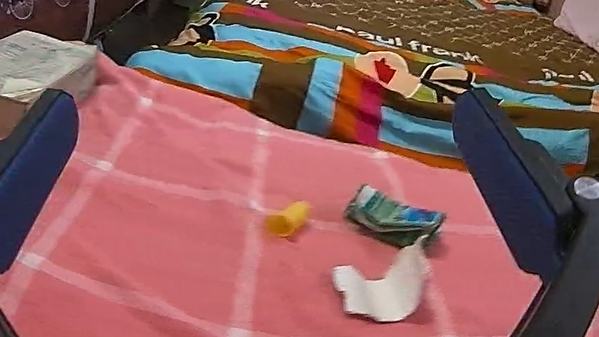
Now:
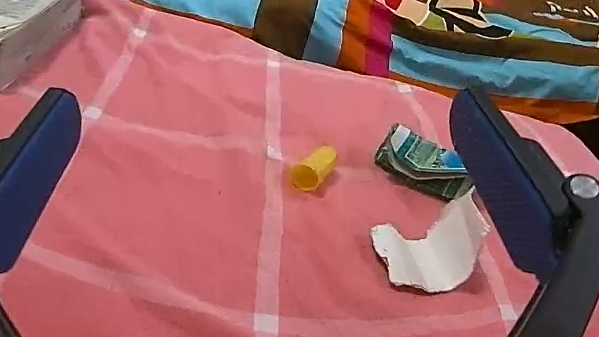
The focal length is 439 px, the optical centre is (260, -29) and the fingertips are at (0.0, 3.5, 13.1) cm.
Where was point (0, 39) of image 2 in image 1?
[26, 99]
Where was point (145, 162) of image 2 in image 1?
[145, 208]
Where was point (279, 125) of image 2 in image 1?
[262, 184]
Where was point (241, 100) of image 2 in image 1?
[230, 162]
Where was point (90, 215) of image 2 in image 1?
[98, 244]
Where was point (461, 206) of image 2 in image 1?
[413, 254]
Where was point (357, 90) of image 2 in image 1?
[335, 156]
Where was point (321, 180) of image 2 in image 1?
[295, 229]
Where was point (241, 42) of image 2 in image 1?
[236, 112]
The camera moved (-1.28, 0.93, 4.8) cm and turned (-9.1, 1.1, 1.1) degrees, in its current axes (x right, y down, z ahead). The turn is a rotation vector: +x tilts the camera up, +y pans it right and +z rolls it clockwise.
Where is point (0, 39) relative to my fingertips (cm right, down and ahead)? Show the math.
Match in image 1: (26, 99)
Lens distortion: significant, but it mostly cancels in the depth
Corrected for the turn = (26, 99) rotated by (9.1, -1.1, -1.1) degrees = (25, 31)
Shift in x = 25 - 0 = 25 px
Pixels from centre = 25 - 260 = -235 px
Depth = (focal length × move right - pixels from centre × move ahead) / shift = (439 × (-1.28) - (-235) × 4.8) / 25 = (-561.92 - (-1128)) / 25 = 566.08 / 25 = 22.6 cm
Right of the camera ≈ -15.4 cm
Down from the camera ≈ 4.1 cm
From the fingertips = (right, down, depth) - fingertips = (-15.4, 4.1, 22.6) - (0.0, 3.5, 13.1) = (-15.4, 0.6, 9.5) cm
Is that point where the fingertips would close? no
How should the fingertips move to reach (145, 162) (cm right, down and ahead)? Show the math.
Match in image 1: (145, 208)
Lens distortion: too large to triangulate
Depth by eye ≈ 19.7 cm
Right of the camera ≈ -5.7 cm
Down from the camera ≈ 9.5 cm
From the fingertips = (right, down, depth) - fingertips = (-5.7, 9.5, 19.7) - (0.0, 3.5, 13.1) = (-5.7, 6.0, 6.6) cm
Is that point where the fingertips would close? no
